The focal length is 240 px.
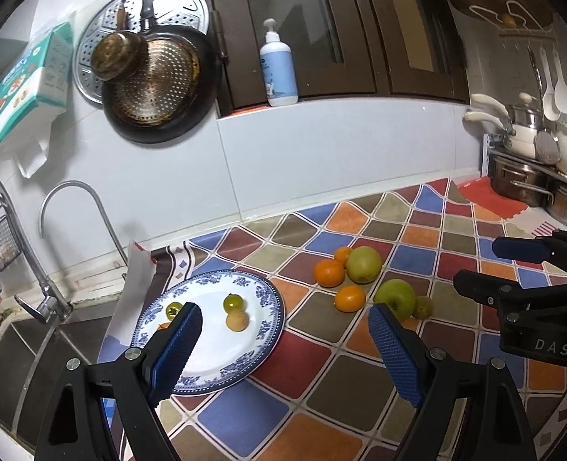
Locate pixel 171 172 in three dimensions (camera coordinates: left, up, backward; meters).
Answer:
(0.208, 0.110, -0.399)

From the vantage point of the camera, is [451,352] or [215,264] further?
[215,264]

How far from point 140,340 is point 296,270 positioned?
25.8 cm

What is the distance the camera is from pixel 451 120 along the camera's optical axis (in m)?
0.461

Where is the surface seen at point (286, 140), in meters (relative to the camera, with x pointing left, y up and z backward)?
(-0.005, 0.168, -0.421)

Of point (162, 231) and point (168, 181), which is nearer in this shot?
point (168, 181)

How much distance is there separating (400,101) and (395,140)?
9.4 centimetres

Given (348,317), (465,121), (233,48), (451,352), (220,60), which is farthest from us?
(465,121)

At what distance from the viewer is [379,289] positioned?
9.46 inches

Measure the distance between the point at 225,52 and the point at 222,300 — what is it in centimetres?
47.3

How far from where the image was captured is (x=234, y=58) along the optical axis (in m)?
0.388

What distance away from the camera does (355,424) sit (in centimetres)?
14.5

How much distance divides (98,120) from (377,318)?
1.714ft

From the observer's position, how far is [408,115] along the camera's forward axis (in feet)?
1.441

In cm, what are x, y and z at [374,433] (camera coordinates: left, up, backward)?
(-7.7, -16.8, -13.1)

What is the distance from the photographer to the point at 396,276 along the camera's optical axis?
30.5cm

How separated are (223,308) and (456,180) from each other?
658 millimetres

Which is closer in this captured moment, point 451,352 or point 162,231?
point 451,352

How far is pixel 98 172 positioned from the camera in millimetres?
357

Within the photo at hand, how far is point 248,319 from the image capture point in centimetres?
28.2

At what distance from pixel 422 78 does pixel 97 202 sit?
792 millimetres

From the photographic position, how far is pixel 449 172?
0.522 m

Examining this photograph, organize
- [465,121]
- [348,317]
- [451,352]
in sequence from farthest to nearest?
1. [465,121]
2. [348,317]
3. [451,352]
